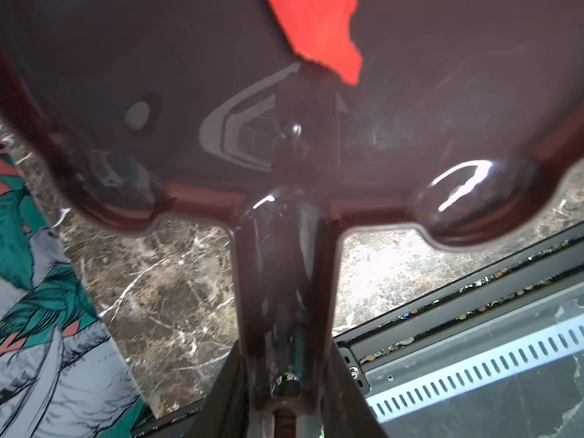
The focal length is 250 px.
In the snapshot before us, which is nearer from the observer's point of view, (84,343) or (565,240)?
(565,240)

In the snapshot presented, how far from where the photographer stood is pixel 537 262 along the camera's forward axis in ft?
0.986

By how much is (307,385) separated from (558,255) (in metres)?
0.378

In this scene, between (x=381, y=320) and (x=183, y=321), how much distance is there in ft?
0.986

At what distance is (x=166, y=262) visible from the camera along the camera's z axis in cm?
38.3

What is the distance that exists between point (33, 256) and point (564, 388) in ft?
2.635

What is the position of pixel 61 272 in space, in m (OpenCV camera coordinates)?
(-0.434, 0.094, 0.450)

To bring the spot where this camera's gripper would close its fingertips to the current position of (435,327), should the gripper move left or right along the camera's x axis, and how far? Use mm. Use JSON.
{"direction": "right", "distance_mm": 194}

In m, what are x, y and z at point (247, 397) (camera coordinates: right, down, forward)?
(-0.012, 0.045, 0.067)

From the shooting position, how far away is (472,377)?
12.88 inches

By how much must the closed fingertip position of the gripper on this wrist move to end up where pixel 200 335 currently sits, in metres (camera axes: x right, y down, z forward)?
(-0.142, 0.124, 0.295)

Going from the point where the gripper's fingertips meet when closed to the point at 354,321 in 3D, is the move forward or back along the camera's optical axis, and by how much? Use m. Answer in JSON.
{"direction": "forward", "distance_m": 0.251}

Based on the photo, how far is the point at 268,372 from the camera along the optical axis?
0.071 metres

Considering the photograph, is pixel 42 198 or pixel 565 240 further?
pixel 42 198

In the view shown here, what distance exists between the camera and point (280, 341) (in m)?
0.074

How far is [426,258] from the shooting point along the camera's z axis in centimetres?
32.0

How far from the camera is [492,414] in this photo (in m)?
0.329

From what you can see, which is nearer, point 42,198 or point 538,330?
point 538,330

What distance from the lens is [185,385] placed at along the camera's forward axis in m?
0.407

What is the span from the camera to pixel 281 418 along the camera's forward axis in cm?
6.2

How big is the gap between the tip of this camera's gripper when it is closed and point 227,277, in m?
0.291

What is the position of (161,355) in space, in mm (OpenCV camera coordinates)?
(-218, 211, 407)

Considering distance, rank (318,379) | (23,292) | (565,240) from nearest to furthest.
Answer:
(318,379) → (565,240) → (23,292)

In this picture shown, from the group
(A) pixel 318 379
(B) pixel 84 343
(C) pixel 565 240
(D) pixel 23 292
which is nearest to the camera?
(A) pixel 318 379

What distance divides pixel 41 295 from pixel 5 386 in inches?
4.99

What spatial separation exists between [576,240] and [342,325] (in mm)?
289

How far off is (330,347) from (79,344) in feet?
1.811
